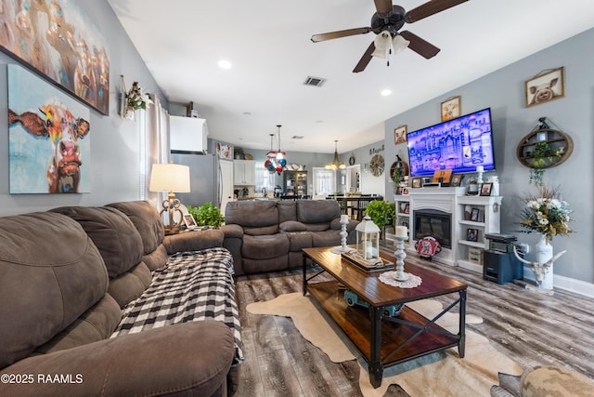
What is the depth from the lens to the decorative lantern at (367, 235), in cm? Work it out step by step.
Opposite edges: (367, 214), (367, 260)
Physical size parallel to the image plane: about 36.5 cm
Apparent size = 260 - 214 = 46 px
Focal length: about 240 px
Distance = focal length * physical size / apparent size = 240 * 36.5 / 46 = 190.4 cm
